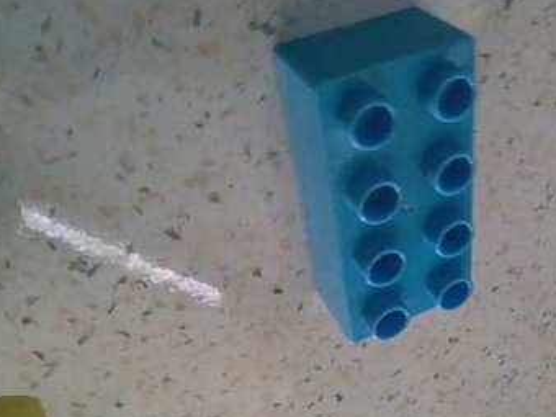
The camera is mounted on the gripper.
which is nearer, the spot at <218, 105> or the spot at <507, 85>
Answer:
spot at <218, 105>
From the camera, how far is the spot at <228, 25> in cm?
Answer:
11.2
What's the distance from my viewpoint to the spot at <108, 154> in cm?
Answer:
11.7
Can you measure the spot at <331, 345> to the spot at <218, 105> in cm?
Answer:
7.6
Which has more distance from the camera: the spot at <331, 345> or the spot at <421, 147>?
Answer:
spot at <331, 345>
